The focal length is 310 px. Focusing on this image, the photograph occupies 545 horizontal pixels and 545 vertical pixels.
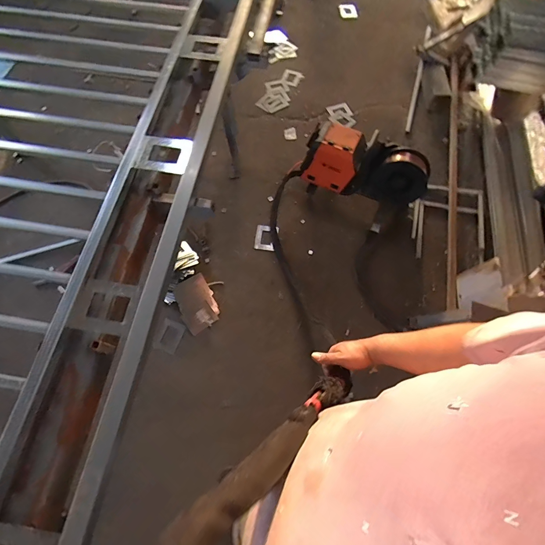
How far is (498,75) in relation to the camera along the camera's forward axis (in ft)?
3.37

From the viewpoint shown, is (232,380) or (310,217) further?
(310,217)

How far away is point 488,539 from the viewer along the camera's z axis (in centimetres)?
17.6

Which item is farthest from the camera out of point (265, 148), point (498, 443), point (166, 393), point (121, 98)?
point (265, 148)

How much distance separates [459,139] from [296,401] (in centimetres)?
184.3

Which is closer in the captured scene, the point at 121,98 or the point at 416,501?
the point at 416,501

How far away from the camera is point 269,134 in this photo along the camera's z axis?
74.64 inches

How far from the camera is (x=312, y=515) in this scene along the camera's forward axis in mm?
287

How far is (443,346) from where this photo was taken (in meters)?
0.51

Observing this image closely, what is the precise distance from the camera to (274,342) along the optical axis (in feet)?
4.79

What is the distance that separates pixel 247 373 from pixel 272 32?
2347 mm

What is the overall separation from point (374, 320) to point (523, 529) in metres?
1.39

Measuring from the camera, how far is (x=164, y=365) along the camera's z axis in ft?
4.74

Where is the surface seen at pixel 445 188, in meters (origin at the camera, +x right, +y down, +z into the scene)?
(0.966, -0.467, 1.734)

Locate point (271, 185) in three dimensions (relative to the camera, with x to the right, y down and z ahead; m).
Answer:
(-0.004, -0.500, 1.783)

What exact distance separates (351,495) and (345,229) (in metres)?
1.47

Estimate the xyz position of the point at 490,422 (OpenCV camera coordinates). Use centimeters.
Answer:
(15.8, 10.9, 22.5)

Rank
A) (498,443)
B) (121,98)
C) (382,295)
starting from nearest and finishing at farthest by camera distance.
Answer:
1. (498,443)
2. (121,98)
3. (382,295)

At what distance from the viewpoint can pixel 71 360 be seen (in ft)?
2.30

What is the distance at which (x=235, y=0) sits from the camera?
1098 millimetres

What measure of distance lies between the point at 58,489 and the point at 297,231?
135.8cm

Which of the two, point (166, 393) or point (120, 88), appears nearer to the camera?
point (166, 393)

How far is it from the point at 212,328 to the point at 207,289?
18.8cm
